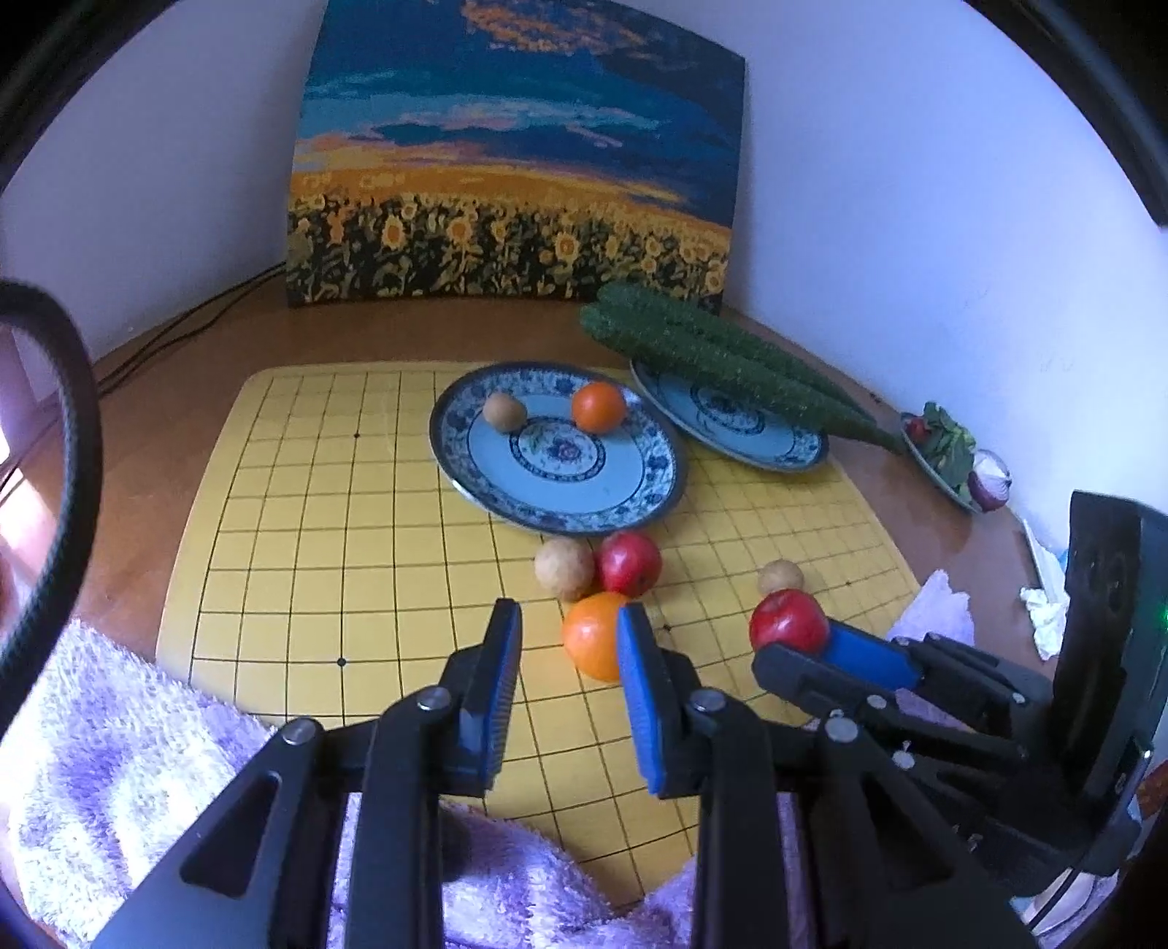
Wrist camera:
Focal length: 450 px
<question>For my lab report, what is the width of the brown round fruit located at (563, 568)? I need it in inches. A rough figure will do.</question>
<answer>1 inch.</answer>
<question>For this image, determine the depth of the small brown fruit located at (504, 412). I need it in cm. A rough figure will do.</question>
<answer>24 centimetres.</answer>
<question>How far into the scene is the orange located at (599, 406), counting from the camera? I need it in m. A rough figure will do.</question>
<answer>0.26 metres.</answer>
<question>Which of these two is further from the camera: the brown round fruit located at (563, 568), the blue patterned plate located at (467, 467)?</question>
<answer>The blue patterned plate.</answer>
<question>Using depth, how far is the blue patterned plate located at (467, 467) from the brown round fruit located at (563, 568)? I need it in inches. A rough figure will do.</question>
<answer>3 inches.</answer>
